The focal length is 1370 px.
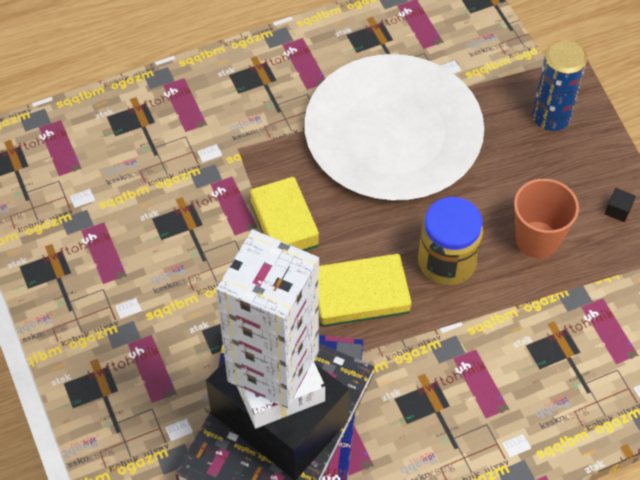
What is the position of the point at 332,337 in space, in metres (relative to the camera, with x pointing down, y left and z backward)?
(0.117, -0.015, -1.643)

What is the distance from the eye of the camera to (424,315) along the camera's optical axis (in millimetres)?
1692

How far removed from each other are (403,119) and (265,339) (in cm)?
60.7

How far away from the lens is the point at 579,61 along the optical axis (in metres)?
1.729

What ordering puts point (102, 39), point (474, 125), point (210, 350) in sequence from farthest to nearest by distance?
point (102, 39)
point (474, 125)
point (210, 350)

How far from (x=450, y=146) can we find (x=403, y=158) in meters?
0.065

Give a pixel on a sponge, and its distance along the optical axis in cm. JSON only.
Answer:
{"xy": [362, 290], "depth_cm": 167.9}

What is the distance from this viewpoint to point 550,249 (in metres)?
1.712

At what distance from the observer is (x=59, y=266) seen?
1.728 m

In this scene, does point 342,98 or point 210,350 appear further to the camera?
point 342,98

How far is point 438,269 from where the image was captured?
66.17 inches

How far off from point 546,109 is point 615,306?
0.280m

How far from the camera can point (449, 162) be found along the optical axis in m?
1.797

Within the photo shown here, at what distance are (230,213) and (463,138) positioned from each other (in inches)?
12.79

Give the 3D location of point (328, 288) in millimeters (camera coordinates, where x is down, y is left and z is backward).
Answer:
(59, -10, -1681)

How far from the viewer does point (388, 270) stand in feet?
5.559

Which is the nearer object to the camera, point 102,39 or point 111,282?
point 111,282

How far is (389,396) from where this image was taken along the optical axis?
64.41 inches
